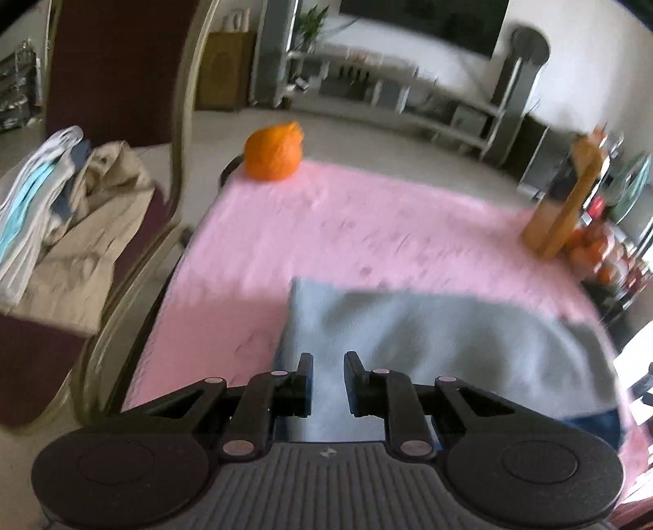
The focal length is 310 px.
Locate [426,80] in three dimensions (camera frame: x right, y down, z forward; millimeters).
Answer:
(679, -1469, 1717)

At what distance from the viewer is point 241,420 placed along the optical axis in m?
0.07

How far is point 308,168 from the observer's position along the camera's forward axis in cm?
52.9

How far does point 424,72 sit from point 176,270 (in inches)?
91.55

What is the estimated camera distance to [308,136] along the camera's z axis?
1677 millimetres

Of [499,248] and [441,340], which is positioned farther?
[499,248]

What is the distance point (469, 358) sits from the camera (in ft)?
0.88

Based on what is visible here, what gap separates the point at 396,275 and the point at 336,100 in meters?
2.03

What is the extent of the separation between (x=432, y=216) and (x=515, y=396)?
1.129 ft

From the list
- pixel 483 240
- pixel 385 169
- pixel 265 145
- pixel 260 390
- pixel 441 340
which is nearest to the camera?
pixel 260 390

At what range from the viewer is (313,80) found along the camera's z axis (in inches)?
72.54

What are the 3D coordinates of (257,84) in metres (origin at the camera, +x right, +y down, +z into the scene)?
(-0.530, -1.477, 1.801)

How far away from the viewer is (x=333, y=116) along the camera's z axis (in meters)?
2.04

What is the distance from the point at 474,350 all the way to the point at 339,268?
183 mm

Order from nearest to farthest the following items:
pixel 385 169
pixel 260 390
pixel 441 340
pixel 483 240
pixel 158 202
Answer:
pixel 260 390, pixel 441 340, pixel 158 202, pixel 483 240, pixel 385 169

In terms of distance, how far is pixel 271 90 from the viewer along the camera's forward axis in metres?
1.84

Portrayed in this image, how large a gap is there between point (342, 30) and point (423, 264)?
2.18 meters

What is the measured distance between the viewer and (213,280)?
12.47 inches

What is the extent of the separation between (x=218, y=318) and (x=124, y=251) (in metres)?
0.13

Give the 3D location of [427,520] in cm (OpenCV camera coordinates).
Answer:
(1.7, 3.9, 3.9)

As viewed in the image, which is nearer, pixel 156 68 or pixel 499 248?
pixel 156 68

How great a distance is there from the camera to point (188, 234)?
1.227 feet

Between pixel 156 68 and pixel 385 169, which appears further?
pixel 385 169
